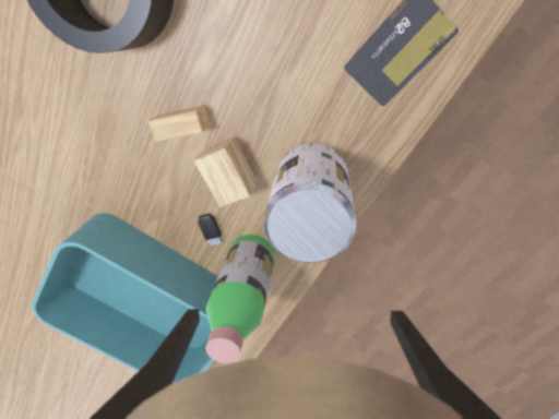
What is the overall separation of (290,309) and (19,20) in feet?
1.402

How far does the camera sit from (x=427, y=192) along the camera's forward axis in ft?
3.561

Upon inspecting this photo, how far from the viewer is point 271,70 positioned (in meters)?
0.338

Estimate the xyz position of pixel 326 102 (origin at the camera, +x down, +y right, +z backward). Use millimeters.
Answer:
(-103, 46, -346)

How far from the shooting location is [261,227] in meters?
0.419

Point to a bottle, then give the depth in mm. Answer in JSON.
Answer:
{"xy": [239, 296], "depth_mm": 333}

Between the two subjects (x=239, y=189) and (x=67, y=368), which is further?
(x=67, y=368)

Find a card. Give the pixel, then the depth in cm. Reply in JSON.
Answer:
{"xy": [400, 48], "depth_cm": 31.8}

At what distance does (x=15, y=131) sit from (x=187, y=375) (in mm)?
360

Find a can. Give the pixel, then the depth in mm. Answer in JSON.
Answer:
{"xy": [310, 205], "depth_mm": 276}

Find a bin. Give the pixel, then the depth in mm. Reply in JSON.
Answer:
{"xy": [120, 299], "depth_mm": 493}

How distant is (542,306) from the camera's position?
4.039ft

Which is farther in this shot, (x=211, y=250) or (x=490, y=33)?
(x=211, y=250)

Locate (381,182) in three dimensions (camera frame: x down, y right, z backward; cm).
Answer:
(-2.8, 10.7, -37.8)

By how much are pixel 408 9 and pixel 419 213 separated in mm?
898

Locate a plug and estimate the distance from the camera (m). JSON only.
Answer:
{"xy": [210, 228], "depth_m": 0.416}

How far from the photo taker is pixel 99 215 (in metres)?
0.427

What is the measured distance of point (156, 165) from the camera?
39.7cm

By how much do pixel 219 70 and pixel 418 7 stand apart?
18.2 centimetres

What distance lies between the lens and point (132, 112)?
1.220ft

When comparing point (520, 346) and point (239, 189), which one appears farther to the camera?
point (520, 346)

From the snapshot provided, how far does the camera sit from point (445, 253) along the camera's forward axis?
1.176m

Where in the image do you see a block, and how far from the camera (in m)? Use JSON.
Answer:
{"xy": [226, 171], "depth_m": 0.346}
